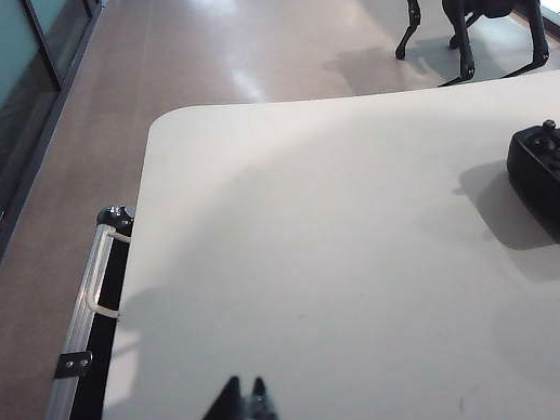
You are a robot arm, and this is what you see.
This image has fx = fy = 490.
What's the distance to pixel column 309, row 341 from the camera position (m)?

0.337 metres.

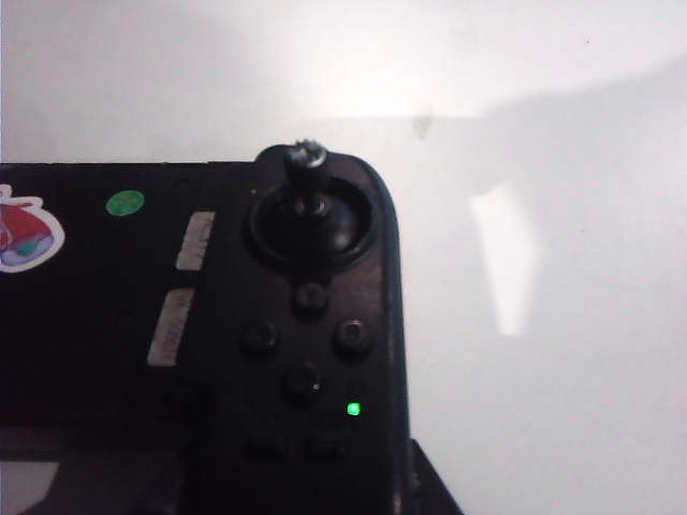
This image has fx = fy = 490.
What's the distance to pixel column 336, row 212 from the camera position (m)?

0.105 metres.

